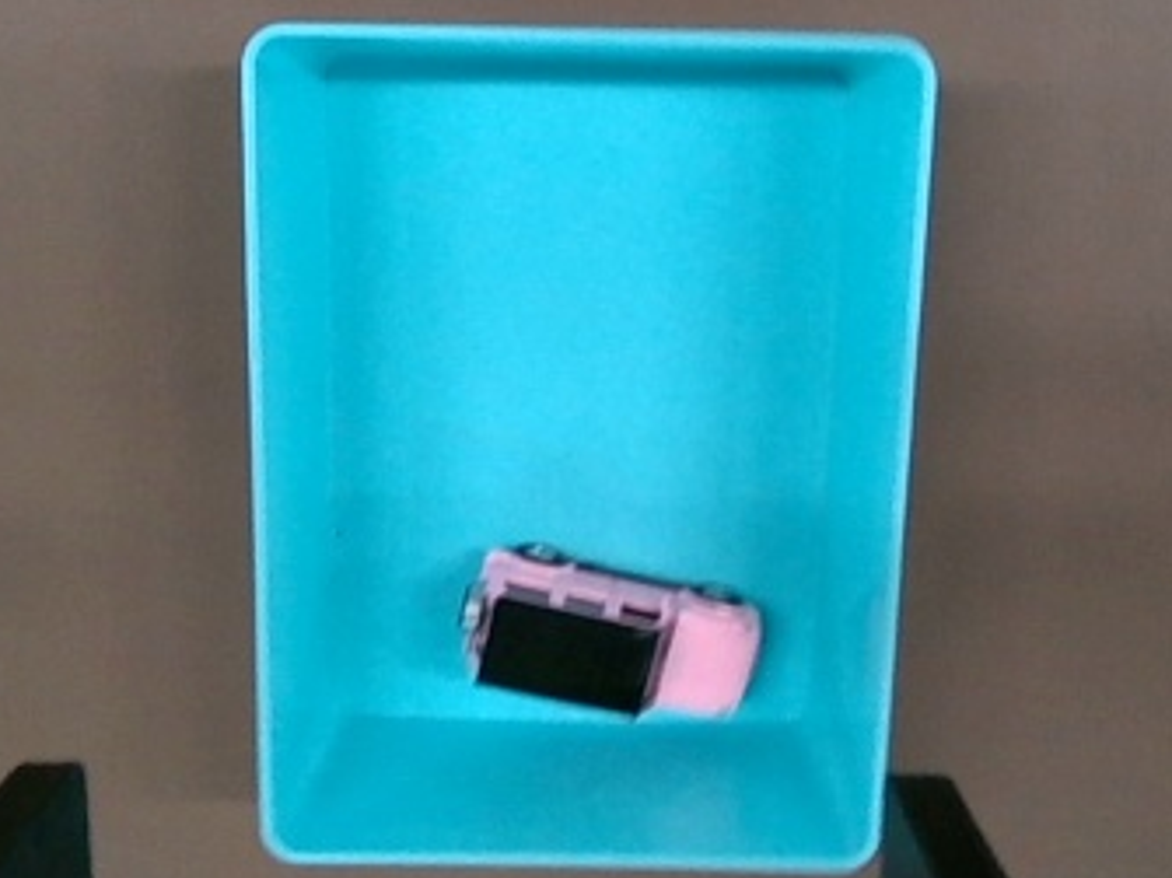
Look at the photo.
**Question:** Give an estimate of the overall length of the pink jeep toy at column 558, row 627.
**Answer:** 12.6 centimetres

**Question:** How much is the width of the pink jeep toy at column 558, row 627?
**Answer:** 5.5 centimetres

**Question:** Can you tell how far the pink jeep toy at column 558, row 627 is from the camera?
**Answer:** 55.7 centimetres

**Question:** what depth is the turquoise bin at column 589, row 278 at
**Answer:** 57.7 centimetres

